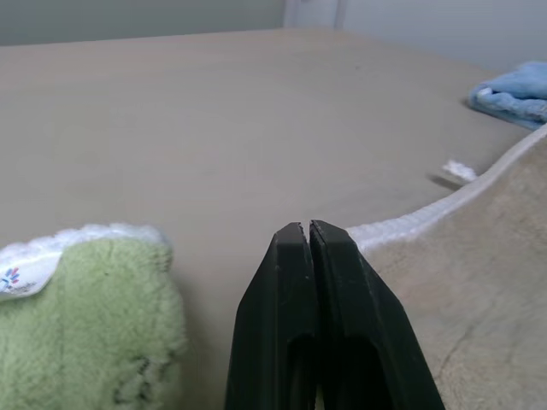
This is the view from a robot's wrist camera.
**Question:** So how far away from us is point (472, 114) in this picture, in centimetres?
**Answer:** It's 45.6 cm away.

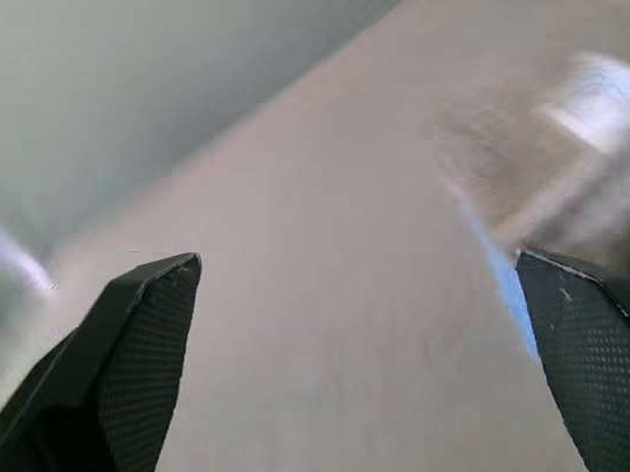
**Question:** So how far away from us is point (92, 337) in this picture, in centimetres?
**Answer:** It's 6.5 cm away.

